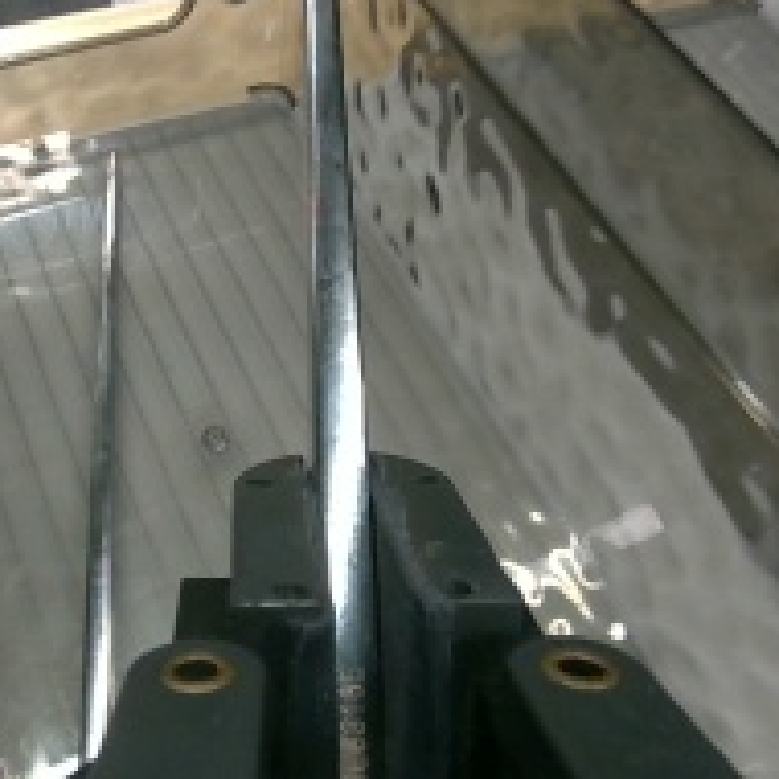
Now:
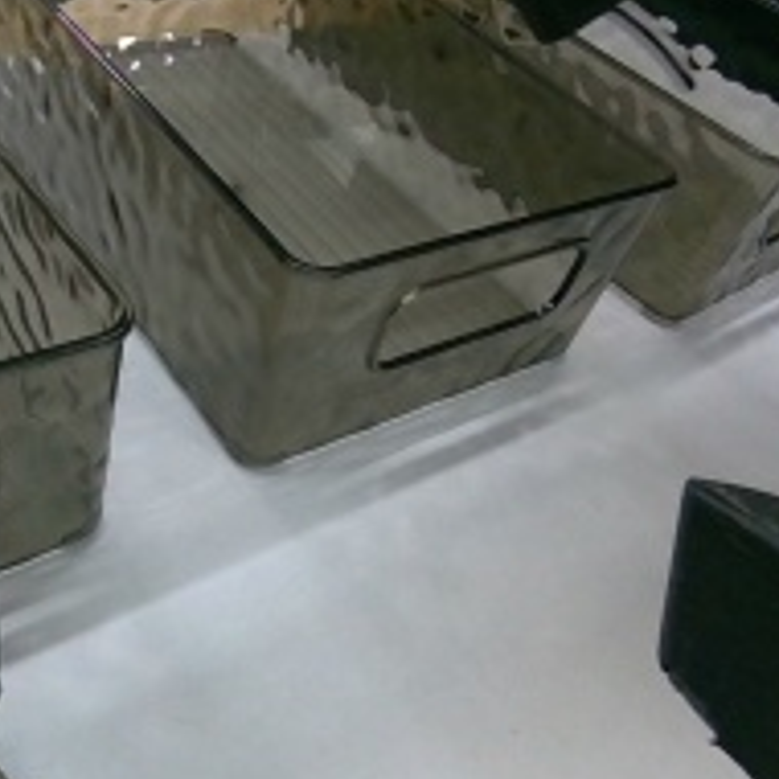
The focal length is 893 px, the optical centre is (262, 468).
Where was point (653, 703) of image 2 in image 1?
out of view
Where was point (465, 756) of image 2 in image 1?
out of view
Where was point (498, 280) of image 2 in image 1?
out of view
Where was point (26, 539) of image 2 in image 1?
out of view
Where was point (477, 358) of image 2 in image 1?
out of view
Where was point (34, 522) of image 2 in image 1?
out of view
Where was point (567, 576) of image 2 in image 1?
out of view
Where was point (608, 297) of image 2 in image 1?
out of view
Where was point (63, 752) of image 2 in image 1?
out of view
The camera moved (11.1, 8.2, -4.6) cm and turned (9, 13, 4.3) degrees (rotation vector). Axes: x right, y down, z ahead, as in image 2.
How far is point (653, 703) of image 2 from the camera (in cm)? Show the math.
Match in image 1: out of view, so can't triangulate
Depth by eye ≈ 24.3 cm
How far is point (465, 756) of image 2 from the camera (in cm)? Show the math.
Match in image 1: out of view, so can't triangulate
Depth by eye ≈ 22.3 cm
